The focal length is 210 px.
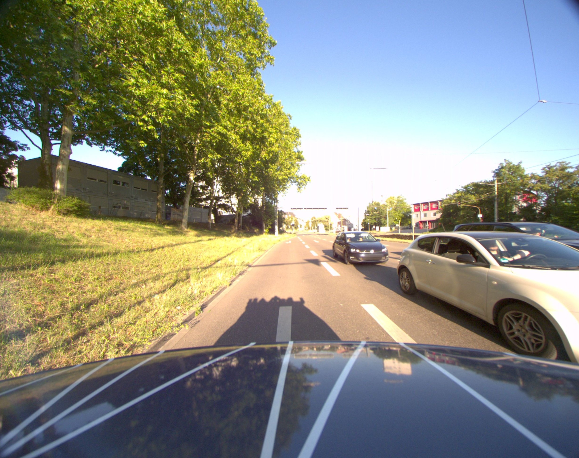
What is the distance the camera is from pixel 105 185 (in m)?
25.1

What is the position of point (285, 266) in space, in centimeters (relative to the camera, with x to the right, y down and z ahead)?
(-18, 177, 1017)

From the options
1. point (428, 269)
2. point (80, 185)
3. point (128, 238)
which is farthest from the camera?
point (80, 185)

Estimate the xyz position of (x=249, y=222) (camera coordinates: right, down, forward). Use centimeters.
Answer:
(-967, -165, 5278)

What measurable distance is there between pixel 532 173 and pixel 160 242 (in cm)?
5544

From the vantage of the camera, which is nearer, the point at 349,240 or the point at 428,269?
the point at 428,269

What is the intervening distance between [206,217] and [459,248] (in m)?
42.1

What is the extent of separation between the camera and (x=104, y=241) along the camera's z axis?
9638 millimetres

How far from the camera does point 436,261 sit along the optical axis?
415 centimetres

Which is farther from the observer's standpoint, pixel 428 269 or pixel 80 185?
pixel 80 185

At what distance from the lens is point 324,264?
33.4 ft

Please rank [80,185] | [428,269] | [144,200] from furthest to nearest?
1. [144,200]
2. [80,185]
3. [428,269]

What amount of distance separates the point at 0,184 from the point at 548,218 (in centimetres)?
7432

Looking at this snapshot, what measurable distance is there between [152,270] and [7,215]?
6.76 meters

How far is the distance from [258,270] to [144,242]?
7.10 meters

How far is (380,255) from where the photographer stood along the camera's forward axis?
28.2 feet

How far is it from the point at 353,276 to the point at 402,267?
2.65 metres

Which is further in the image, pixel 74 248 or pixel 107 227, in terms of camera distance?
pixel 107 227

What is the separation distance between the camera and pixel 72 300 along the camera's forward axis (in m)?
4.41

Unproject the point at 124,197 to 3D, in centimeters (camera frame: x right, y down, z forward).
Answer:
(-2050, -380, 2690)

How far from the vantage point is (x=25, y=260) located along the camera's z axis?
220 inches

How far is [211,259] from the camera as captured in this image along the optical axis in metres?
11.4

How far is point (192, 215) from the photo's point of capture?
37.8 metres
